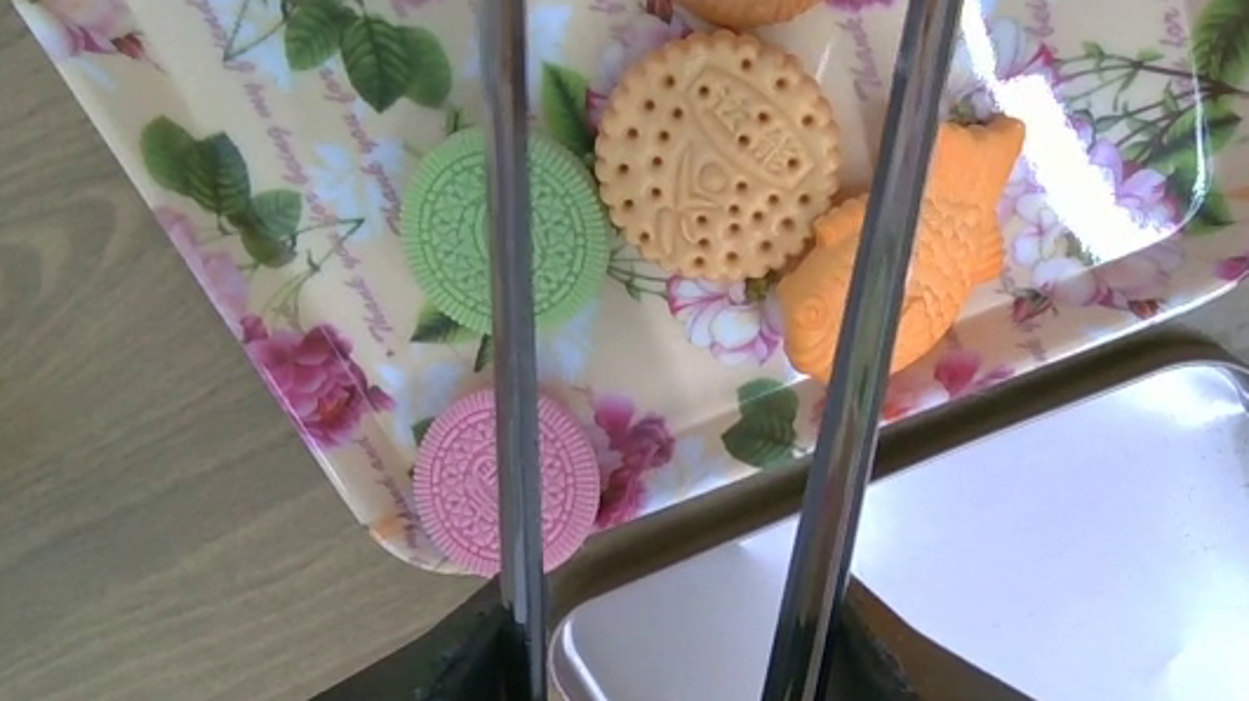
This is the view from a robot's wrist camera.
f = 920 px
Of the two ends of the x-interval covering the beige waffle round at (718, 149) and the pink cookie at (452, 471), which, left or right, is set by the pink cookie at (452, 471)?
left

Were this image turned on its side clockwise, would the beige waffle round be shown below or above the pink cookie at (452, 471)?
below

Sorting the pink cookie at (452, 471) and the green cookie at (448, 229) by pixel row counted from the top, largest first, which ends up first in the list: the pink cookie at (452, 471) or the green cookie at (448, 229)?
the pink cookie

